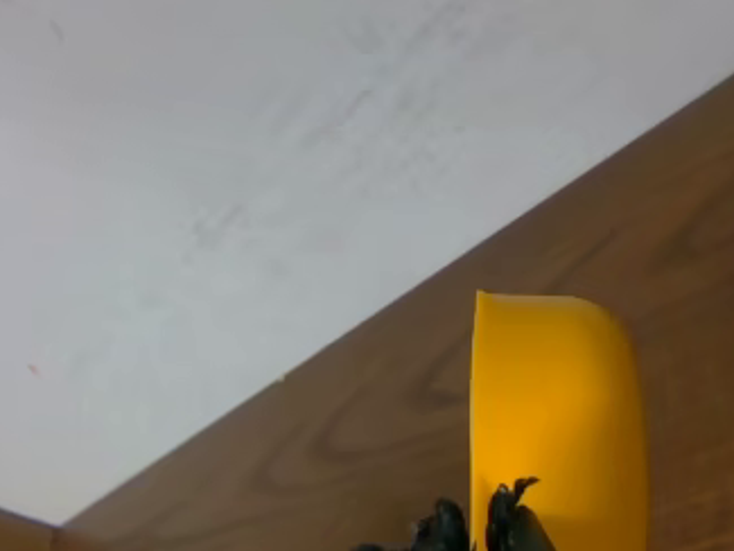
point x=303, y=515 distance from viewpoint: 53 cm
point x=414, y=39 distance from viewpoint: 42 cm
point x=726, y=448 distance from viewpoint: 29 cm
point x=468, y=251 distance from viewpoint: 53 cm
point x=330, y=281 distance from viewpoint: 58 cm
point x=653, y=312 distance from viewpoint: 36 cm
